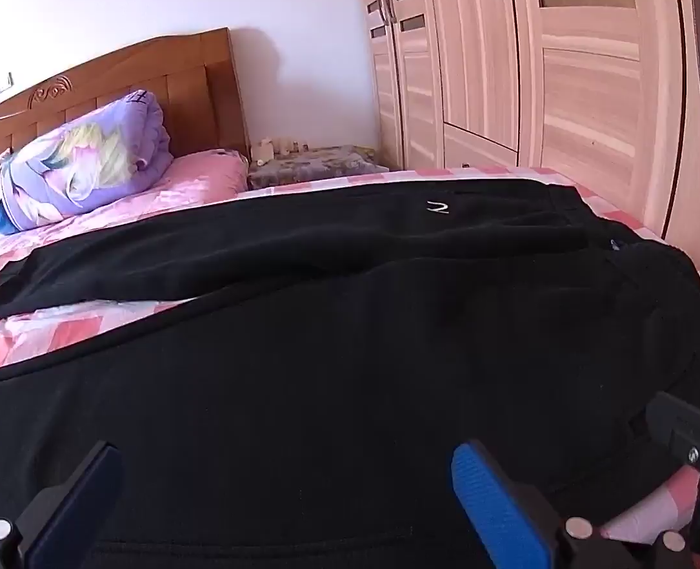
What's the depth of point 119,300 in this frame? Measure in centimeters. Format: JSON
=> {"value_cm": 35.2}
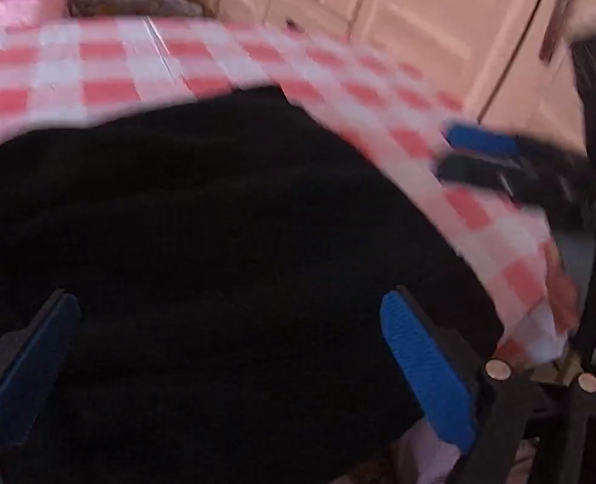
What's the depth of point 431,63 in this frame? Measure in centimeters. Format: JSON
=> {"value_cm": 67.2}
